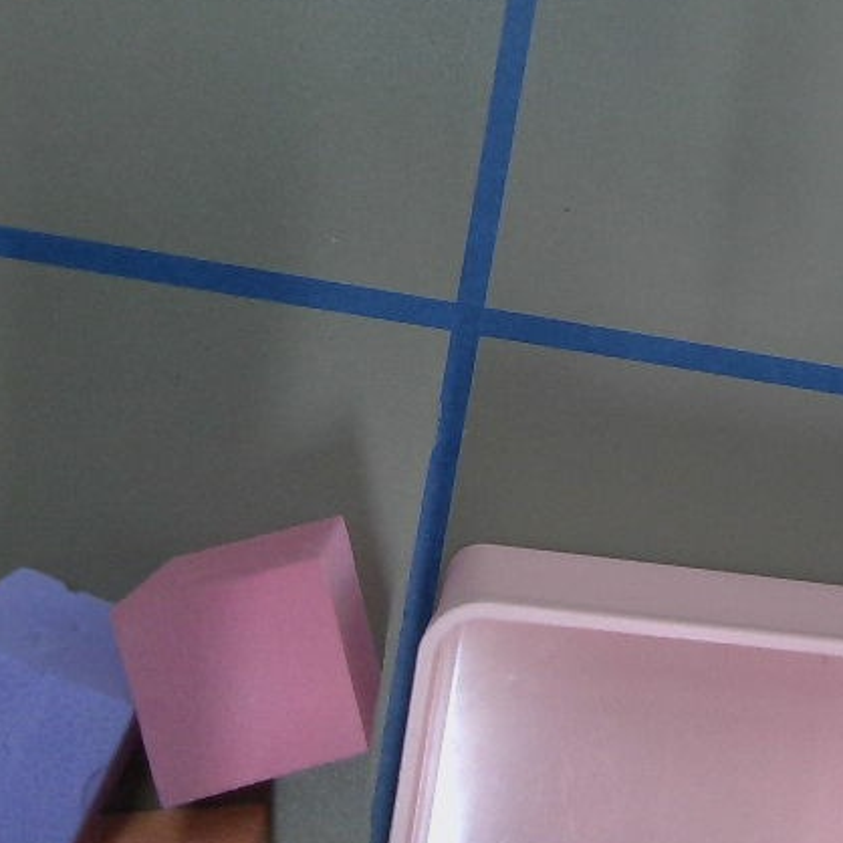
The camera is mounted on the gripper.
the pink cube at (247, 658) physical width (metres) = 0.073
